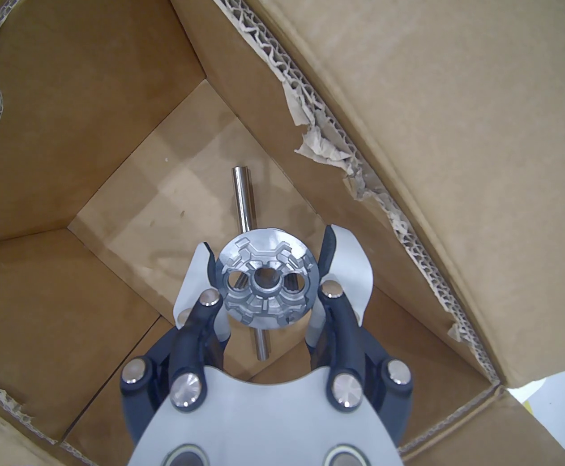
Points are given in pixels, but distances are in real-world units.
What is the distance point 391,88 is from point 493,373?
0.163 meters

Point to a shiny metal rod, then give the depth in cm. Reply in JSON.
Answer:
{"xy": [241, 198], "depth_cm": 21.8}

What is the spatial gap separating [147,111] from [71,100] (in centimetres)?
6.6

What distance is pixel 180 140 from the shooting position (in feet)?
0.701

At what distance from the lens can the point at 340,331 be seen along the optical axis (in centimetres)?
7.1

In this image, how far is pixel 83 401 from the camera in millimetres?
139

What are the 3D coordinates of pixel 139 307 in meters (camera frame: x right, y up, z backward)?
(-0.160, -0.084, -0.238)

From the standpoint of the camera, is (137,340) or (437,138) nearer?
(437,138)

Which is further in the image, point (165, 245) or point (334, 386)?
point (165, 245)

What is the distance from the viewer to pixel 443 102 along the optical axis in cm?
6.6

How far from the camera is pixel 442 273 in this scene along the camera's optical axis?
0.097 meters

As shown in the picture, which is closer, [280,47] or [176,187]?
[280,47]

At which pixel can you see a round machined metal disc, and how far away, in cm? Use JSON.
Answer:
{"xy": [265, 278], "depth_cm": 11.0}

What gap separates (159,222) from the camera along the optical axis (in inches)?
9.05

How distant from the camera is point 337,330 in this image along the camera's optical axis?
7.2 cm

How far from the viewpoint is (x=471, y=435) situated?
11.9 cm

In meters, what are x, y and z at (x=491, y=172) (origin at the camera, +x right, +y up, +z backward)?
(0.072, 0.021, -0.072)

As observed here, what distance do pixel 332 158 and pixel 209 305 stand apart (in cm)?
7.6

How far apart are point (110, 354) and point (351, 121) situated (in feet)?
0.814
